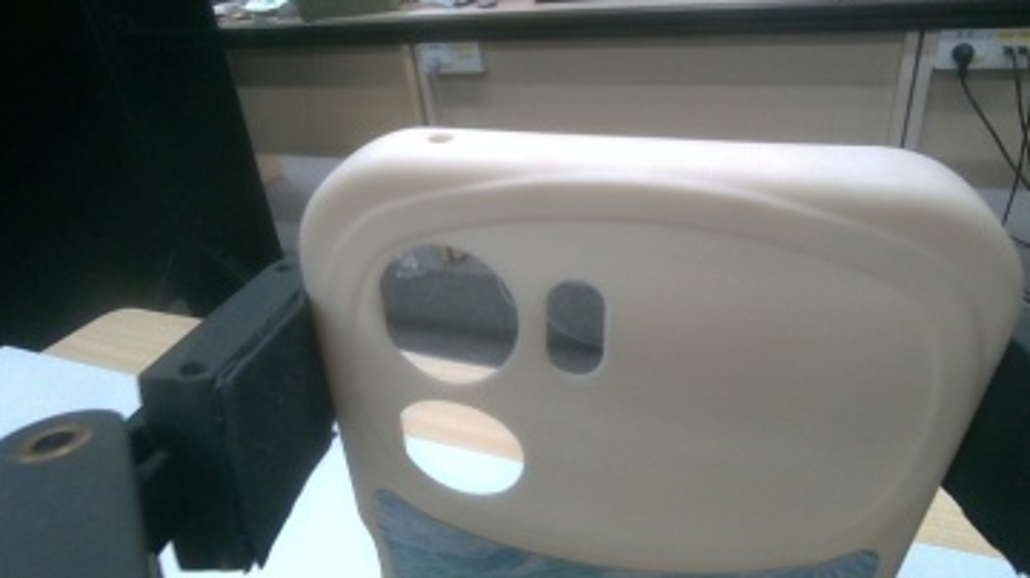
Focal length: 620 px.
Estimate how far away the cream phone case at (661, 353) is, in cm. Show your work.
Actual size ~ 8.1 cm
Opposite edges: (324, 353), (1002, 353)
Size in the image = 1002 - 324 = 678 px
Distance from the camera = focal length * actual size / size in the image = 620 * 8.1 / 678 = 7.4 cm
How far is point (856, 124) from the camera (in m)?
1.374
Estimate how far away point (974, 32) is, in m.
1.186
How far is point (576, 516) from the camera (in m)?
0.083
